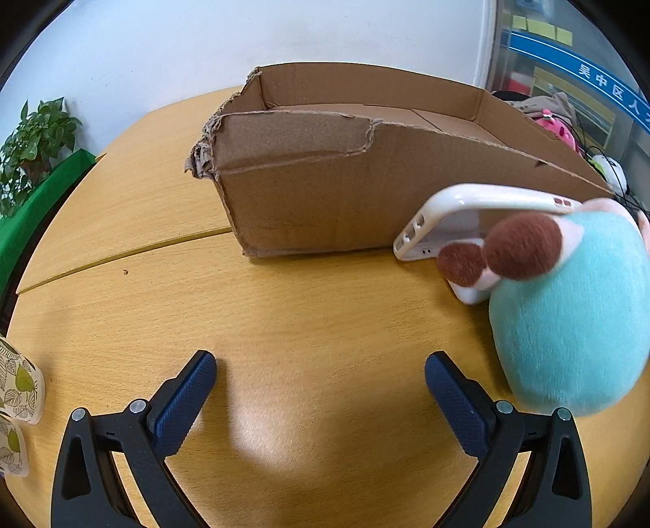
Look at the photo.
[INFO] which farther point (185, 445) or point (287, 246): point (287, 246)
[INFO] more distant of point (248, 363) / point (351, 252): point (351, 252)
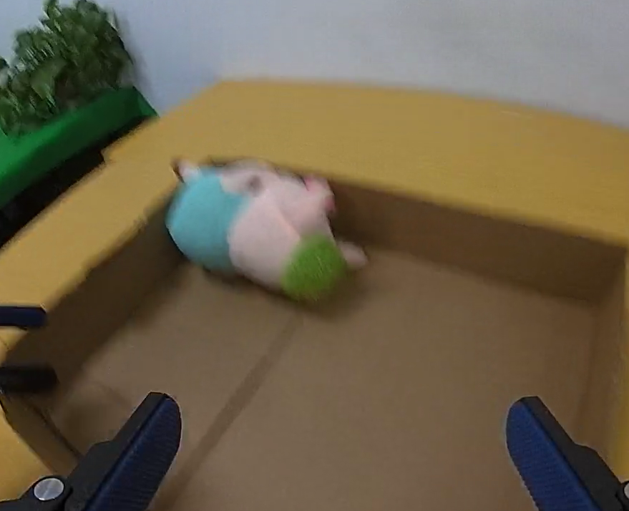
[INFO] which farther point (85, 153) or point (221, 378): point (85, 153)
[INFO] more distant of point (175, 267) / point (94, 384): point (175, 267)
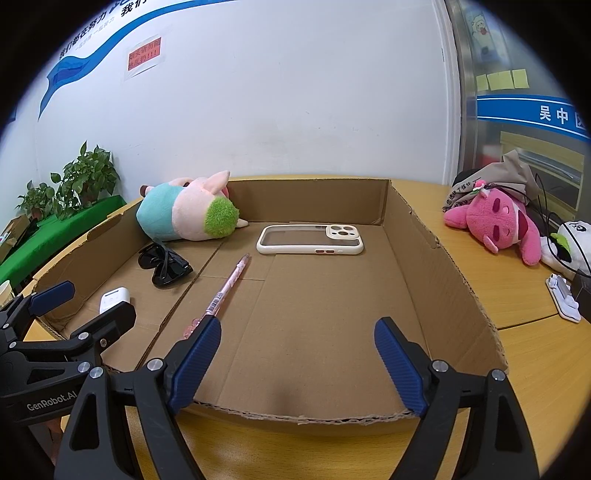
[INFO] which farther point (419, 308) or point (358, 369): point (419, 308)
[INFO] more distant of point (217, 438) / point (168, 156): point (168, 156)
